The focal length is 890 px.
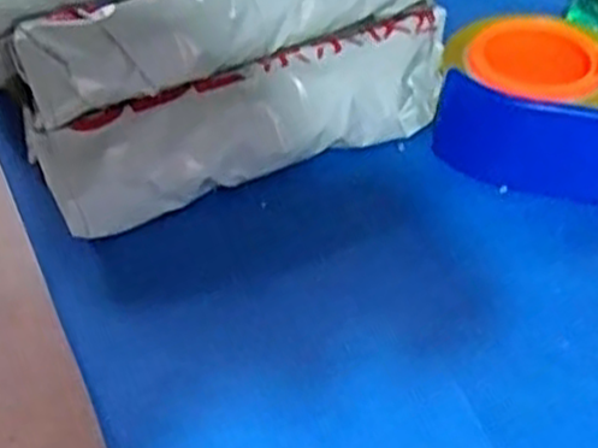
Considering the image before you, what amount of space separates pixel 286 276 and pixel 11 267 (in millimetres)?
919

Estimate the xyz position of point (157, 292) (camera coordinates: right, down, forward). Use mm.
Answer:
(-75, 36, 467)

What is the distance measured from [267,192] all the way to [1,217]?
92.8cm

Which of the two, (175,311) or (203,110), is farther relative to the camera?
(203,110)

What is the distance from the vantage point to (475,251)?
503 millimetres

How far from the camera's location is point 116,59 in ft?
1.583

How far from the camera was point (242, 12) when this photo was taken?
0.520 metres

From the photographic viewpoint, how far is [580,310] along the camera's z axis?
0.479 m

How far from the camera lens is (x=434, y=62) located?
56.8cm

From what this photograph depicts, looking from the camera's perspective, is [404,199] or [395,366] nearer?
[395,366]

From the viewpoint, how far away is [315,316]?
467 millimetres

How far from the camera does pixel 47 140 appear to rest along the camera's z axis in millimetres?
487

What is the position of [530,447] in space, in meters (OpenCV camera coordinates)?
(0.105, 0.103, 0.421)

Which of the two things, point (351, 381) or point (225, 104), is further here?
point (225, 104)

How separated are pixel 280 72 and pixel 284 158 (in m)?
0.049

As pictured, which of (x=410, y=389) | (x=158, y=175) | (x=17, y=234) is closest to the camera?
(x=410, y=389)

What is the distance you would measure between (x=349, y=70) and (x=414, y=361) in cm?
17.9

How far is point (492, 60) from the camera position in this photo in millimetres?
546

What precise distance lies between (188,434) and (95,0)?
0.250 m

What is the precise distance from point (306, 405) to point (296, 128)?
0.537 feet

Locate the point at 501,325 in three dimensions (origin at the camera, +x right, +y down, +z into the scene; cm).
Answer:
(10.1, 5.2, 46.9)

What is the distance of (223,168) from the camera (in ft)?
1.667

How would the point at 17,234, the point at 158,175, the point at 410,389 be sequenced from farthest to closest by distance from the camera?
the point at 17,234 > the point at 158,175 > the point at 410,389
